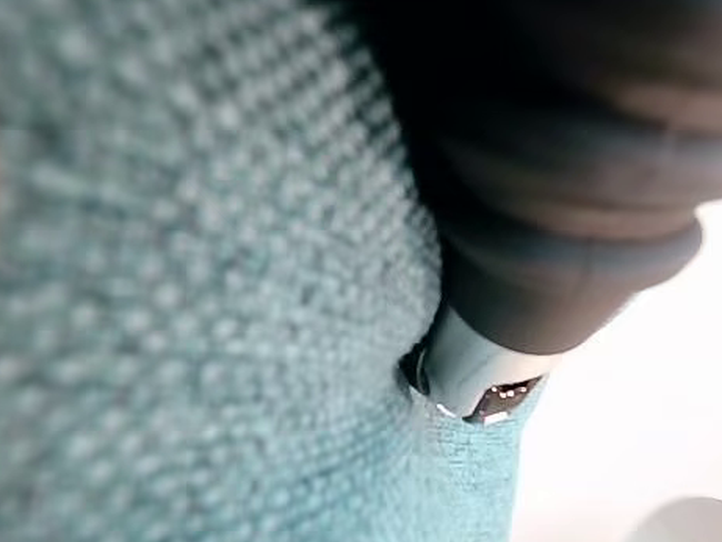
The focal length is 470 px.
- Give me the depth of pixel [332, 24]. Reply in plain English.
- Close to 6.6 cm.
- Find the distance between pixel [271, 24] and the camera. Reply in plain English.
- Its depth is about 5.9 cm.
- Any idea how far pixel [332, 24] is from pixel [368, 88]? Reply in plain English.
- I'd say 0.9 cm.
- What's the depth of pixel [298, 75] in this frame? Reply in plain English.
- 6.3 cm, roughly.
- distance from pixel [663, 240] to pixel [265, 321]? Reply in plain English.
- Close to 5.5 cm.
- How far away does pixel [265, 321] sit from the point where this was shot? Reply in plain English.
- I'd estimate 6.2 cm.
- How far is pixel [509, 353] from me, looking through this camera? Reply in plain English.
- Close to 7.6 cm.
